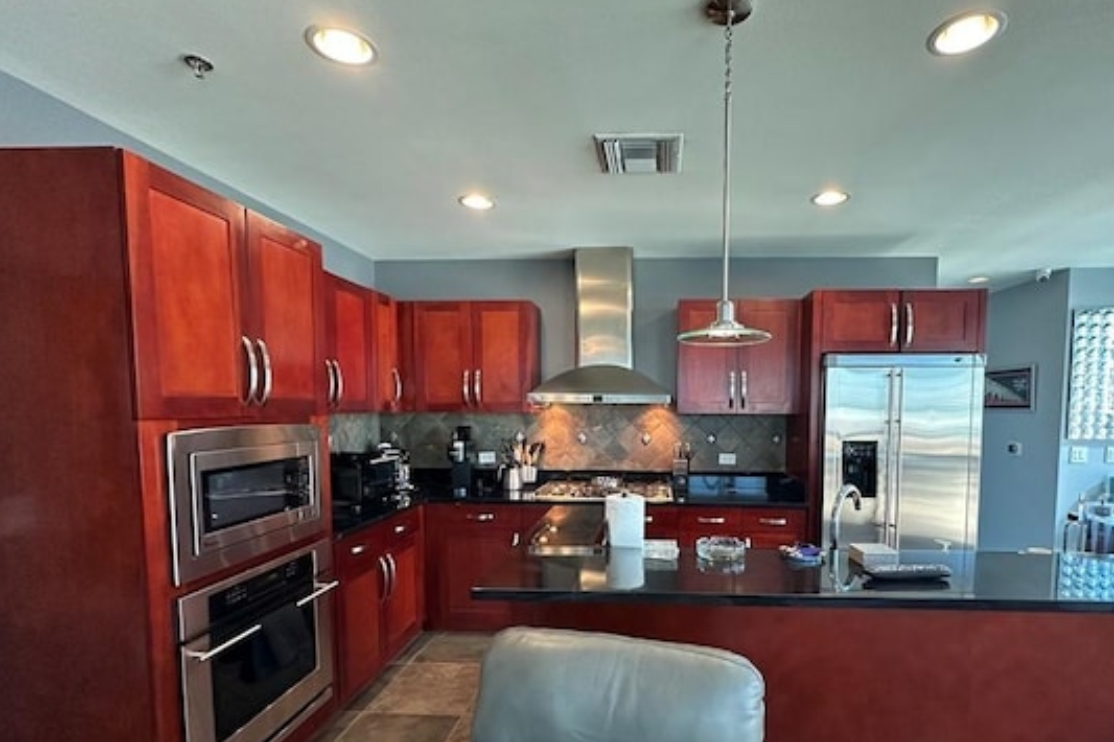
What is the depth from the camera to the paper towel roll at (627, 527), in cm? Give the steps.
Edge pixels: (625, 493), (625, 550)
Actual size across the view ≈ 21.7 cm
Apparent size = 550 - 493 = 57 px
Focal length ≈ 580 px
Depth = focal length × actual size / apparent size = 580 × 21.7 / 57 = 220.8 cm
